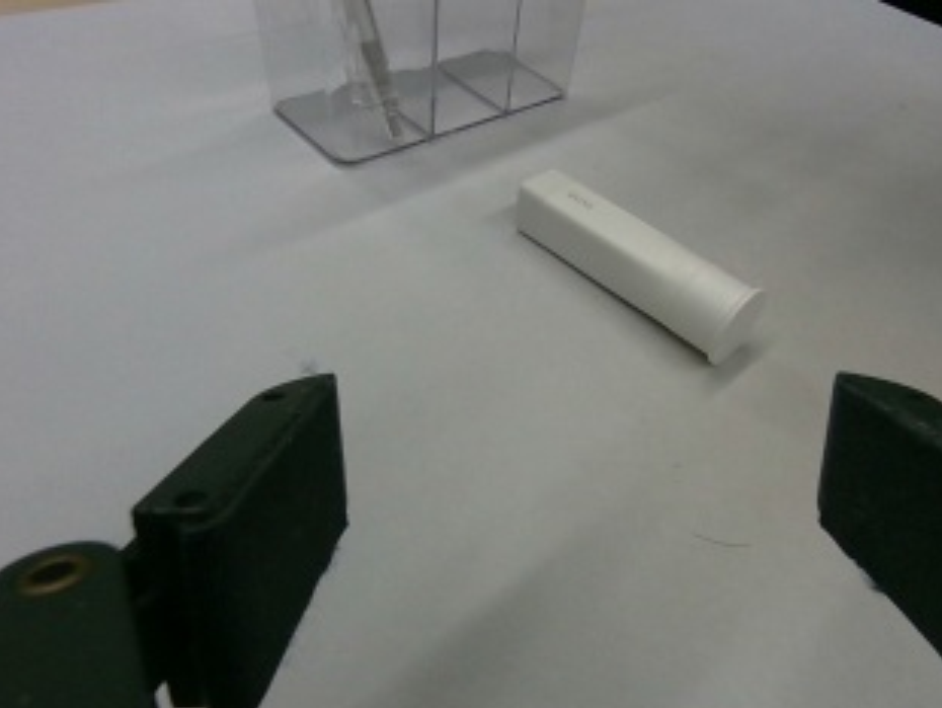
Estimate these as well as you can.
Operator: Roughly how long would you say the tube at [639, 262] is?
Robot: 0.092 metres
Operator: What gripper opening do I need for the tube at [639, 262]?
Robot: 0.023 metres
